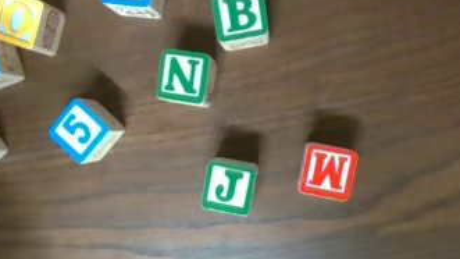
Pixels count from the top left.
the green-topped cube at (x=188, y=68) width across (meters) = 0.033
